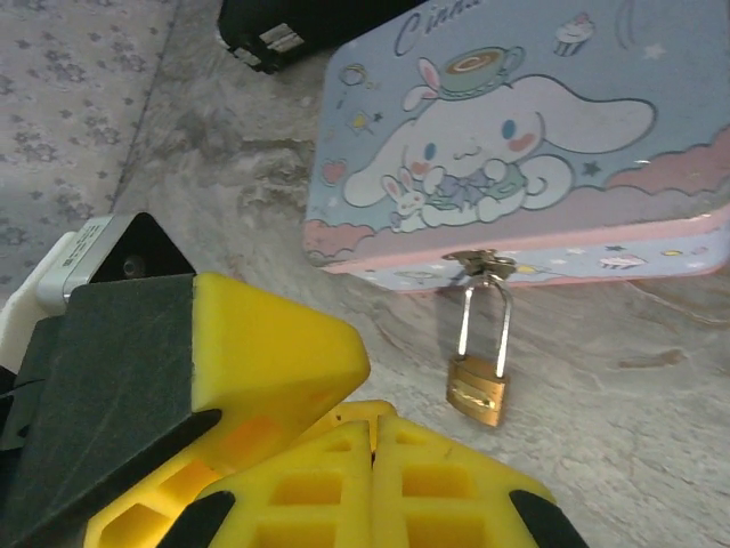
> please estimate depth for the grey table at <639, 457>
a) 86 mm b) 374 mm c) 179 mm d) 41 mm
c) 179 mm
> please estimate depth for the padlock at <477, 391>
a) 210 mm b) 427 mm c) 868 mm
a) 210 mm
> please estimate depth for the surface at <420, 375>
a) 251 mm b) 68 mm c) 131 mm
a) 251 mm
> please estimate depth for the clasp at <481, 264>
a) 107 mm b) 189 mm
b) 189 mm
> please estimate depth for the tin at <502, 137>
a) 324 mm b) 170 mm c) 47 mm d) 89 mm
b) 170 mm
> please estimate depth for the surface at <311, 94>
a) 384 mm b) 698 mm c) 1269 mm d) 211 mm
a) 384 mm
